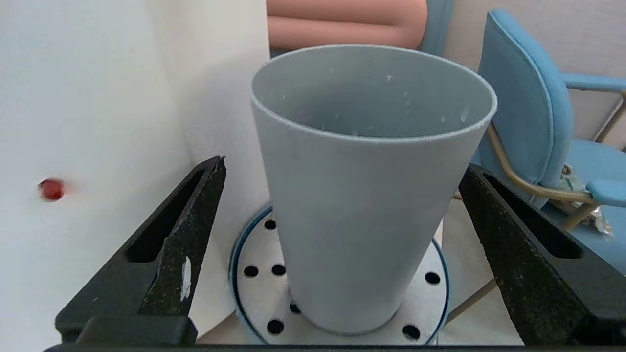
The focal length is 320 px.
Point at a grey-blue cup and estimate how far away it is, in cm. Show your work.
Position in the image: (374, 113)
Endpoints: (287, 272), (397, 48)
Size in the image = sqrt((397 - 287)^2 + (272 - 48)^2) = 250 px
Real size: about 10.2 cm
Distance from the camera = focal length * real size / size in the image = 320 * 10.2 / 250 = 13.1 cm
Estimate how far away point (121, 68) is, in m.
0.092
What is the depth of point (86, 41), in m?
0.083
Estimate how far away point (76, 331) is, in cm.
6.3
